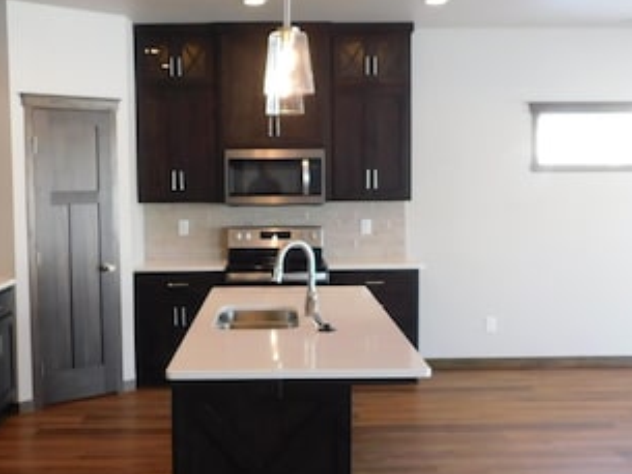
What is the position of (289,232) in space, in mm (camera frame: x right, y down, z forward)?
(-205, -29, 6112)

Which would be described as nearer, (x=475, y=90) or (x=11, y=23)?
(x=11, y=23)

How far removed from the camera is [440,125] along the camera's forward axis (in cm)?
628

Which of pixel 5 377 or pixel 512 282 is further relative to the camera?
pixel 512 282

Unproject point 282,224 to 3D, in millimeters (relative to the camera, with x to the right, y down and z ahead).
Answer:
(-256, -93, 6228)

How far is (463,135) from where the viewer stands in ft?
20.6

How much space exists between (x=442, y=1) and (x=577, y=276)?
2.45m

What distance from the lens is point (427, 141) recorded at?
6.28 m

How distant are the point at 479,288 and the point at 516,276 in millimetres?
304

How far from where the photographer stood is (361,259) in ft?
20.4

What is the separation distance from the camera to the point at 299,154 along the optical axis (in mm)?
5938

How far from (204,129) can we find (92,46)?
977mm

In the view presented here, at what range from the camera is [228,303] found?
12.9 ft

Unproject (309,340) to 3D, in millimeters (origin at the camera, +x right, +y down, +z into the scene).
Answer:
(-25, 387, 3045)

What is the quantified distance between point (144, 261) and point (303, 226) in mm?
1232

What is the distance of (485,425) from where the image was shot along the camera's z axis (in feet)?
16.2

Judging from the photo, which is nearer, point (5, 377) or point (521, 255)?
point (5, 377)

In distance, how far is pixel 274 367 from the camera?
257 cm

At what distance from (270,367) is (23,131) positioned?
3.19m

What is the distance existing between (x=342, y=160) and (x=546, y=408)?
2.24 m

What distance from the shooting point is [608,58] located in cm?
634
